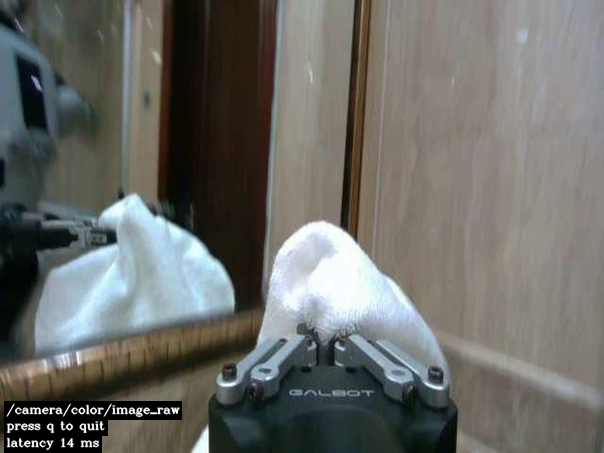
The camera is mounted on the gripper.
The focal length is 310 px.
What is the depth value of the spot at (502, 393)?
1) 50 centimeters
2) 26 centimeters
1
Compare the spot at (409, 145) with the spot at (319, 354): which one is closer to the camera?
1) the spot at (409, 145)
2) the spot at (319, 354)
2
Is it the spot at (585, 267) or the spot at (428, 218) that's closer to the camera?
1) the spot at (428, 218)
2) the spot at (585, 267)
2
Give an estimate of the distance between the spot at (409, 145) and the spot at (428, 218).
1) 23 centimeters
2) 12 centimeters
2
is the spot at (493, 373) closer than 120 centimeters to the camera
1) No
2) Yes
2
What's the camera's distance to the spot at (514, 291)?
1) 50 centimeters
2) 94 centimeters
1
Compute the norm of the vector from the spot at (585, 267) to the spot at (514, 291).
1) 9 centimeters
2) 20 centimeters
1
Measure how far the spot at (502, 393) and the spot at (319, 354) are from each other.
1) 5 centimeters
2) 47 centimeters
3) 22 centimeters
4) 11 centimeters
2
